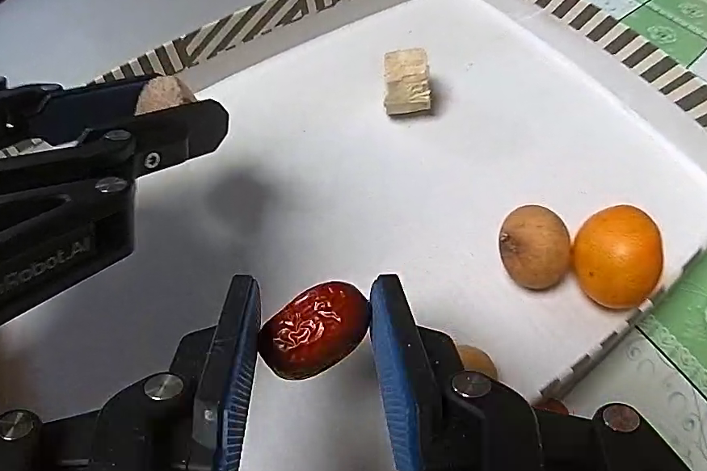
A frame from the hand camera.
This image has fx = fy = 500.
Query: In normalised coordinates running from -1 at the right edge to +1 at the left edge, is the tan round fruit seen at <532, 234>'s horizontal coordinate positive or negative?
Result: negative
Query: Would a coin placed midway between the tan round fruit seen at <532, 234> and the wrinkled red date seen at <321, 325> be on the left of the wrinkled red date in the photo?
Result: no
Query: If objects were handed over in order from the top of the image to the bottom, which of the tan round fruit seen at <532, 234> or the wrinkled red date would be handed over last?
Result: the wrinkled red date
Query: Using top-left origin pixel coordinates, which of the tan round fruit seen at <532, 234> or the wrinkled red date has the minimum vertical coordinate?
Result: the tan round fruit
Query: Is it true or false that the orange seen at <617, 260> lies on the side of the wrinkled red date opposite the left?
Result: true
